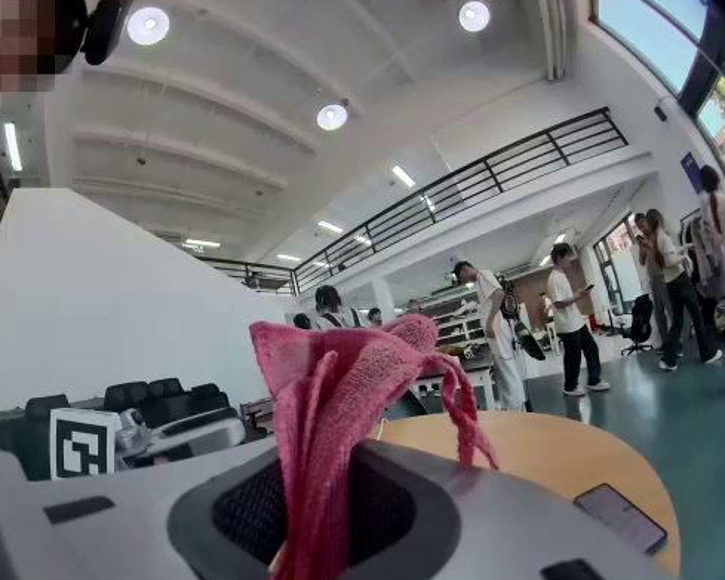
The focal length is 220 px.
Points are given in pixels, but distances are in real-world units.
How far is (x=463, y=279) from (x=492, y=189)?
2.42m

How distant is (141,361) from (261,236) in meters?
5.64

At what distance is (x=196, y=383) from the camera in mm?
1873

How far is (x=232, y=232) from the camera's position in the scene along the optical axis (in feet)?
20.21

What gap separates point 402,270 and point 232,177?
4.57 m

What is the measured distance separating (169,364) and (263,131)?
4.98m

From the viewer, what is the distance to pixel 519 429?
1.781ft

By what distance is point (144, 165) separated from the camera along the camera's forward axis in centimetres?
328.5

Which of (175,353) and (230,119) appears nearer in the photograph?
(175,353)

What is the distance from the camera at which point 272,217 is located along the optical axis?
6.18 metres

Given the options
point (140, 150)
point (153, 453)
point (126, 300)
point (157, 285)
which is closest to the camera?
point (153, 453)

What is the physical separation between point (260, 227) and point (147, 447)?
7.26 metres

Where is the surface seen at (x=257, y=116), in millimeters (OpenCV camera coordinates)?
(-1896, -3528, 3675)

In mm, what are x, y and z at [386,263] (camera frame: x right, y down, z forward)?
(449, -502, 4313)

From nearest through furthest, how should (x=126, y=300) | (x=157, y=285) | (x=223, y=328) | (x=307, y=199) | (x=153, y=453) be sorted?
(x=153, y=453)
(x=126, y=300)
(x=157, y=285)
(x=223, y=328)
(x=307, y=199)

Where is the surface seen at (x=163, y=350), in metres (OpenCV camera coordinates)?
(-1.998, 0.569, 1.685)

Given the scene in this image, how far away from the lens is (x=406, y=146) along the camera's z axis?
175.51 inches

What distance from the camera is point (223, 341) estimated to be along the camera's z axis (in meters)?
2.38

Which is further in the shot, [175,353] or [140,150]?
[140,150]

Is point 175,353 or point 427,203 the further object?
point 427,203

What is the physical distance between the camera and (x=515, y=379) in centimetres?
179.3

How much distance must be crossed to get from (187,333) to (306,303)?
115.79 inches

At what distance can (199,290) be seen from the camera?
2346mm
